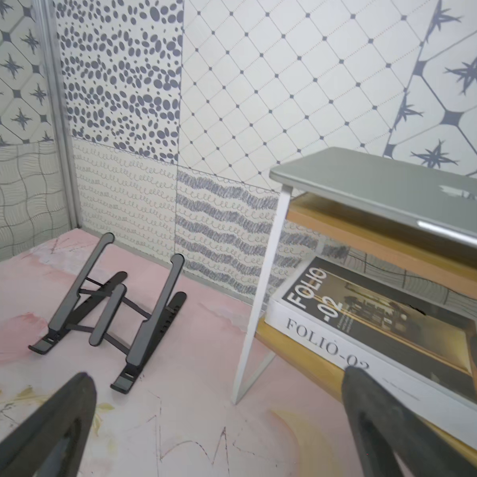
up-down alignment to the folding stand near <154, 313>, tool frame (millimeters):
258 down
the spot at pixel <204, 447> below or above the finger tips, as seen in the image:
below
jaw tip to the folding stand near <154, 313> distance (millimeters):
425
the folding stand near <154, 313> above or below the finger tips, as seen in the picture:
above
